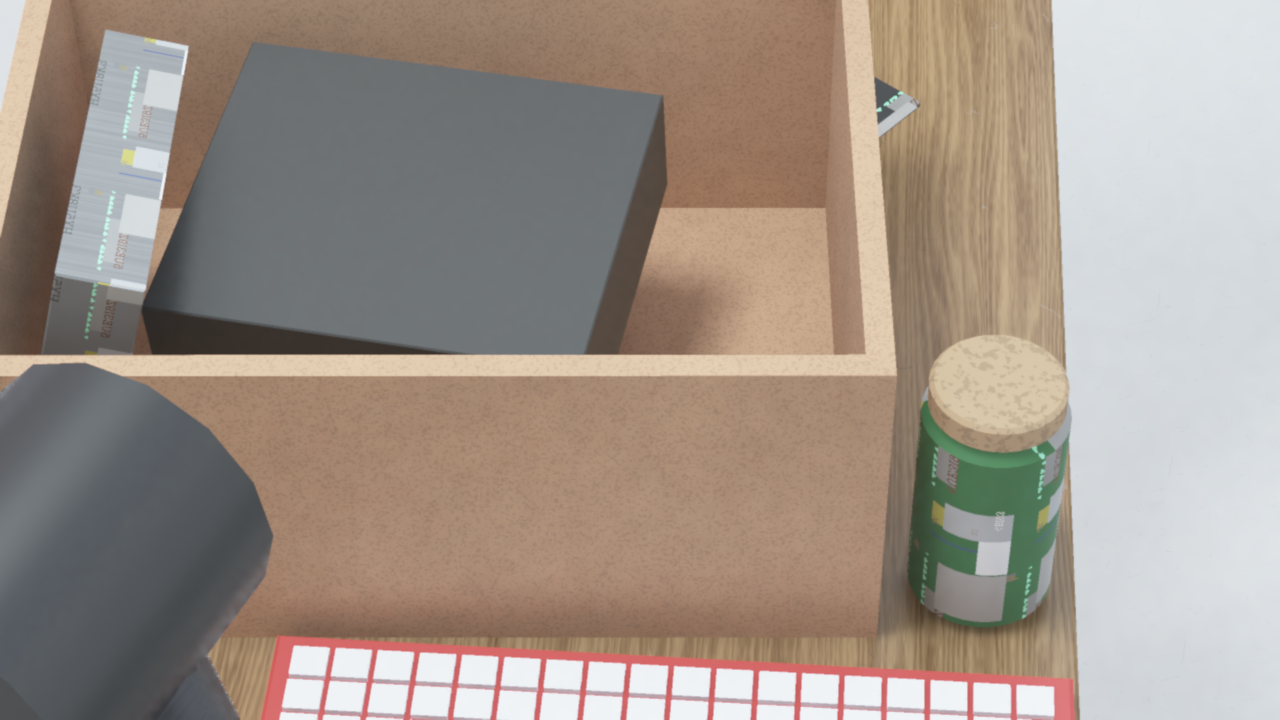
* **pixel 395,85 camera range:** 1.49 m
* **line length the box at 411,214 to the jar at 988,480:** 0.29 m
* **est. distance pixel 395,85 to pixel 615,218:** 0.14 m
